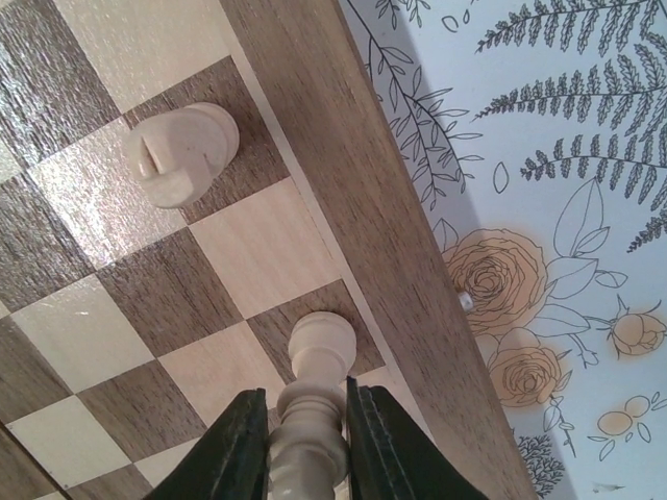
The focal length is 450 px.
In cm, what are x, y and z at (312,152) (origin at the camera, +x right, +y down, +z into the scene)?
(-0.5, -2.3, 10.8)

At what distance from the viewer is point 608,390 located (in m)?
0.167

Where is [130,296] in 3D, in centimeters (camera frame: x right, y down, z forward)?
(-5.6, 1.3, 12.0)

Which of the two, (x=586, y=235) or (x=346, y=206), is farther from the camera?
(x=586, y=235)

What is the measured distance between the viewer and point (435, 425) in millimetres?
139

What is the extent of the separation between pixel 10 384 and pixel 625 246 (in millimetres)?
196

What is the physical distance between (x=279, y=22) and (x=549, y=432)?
6.68 inches

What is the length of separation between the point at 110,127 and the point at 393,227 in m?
0.073

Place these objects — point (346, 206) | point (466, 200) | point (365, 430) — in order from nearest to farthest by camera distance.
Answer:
point (365, 430) → point (346, 206) → point (466, 200)

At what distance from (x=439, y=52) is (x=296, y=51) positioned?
0.149ft

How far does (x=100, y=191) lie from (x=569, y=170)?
13.2 centimetres

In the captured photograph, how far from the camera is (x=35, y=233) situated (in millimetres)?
113

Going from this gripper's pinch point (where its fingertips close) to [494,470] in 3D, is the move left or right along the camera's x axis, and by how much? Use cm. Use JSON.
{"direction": "right", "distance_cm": 5.6}

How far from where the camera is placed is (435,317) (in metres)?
0.126

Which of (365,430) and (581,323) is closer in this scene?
(365,430)

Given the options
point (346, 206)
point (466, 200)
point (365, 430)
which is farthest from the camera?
point (466, 200)

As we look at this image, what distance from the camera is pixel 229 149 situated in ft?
0.326

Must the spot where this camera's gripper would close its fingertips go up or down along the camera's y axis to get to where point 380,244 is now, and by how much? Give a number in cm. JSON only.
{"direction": "up", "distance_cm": 3.6}

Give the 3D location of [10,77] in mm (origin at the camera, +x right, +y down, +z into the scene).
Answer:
(-75, -40, 99)

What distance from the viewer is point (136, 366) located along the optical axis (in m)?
0.128

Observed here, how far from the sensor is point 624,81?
0.129 m

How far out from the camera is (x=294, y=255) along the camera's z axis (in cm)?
11.8

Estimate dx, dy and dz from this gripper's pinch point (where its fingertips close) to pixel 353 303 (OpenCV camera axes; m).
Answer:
(0.009, -0.020, 0.028)

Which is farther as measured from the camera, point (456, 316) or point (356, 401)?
point (456, 316)

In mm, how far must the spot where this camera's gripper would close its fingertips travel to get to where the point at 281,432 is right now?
13

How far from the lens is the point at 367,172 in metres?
0.110

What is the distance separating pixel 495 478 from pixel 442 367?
49mm
